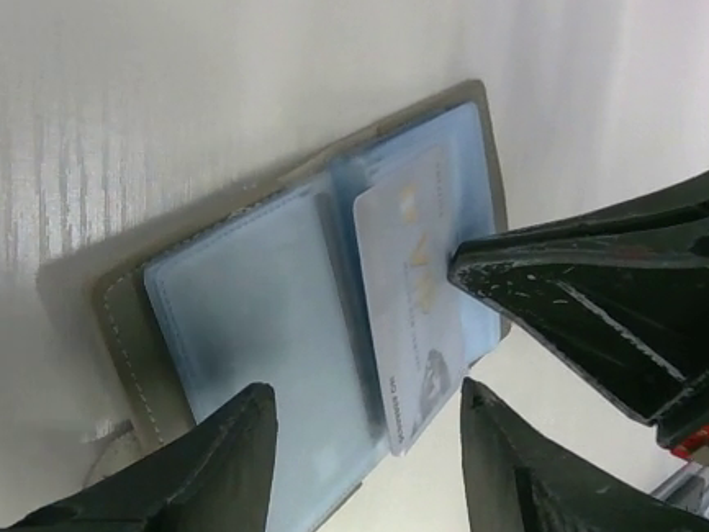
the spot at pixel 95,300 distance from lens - 14 cm
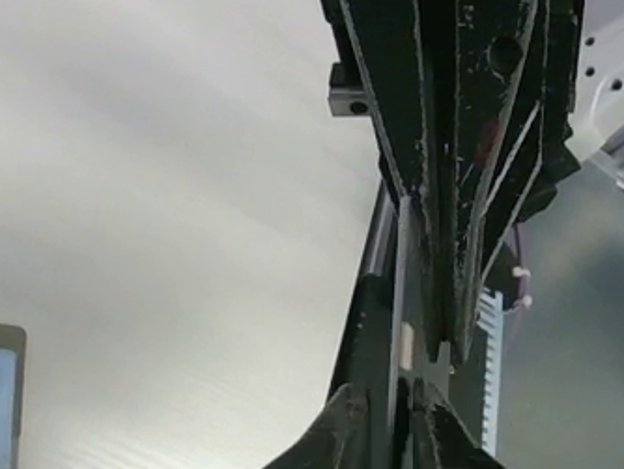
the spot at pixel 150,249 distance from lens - 45 cm
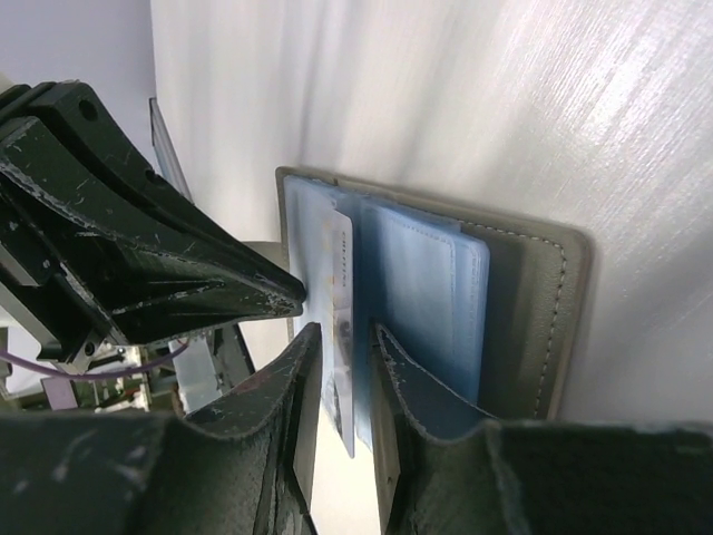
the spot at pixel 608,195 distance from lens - 8 cm
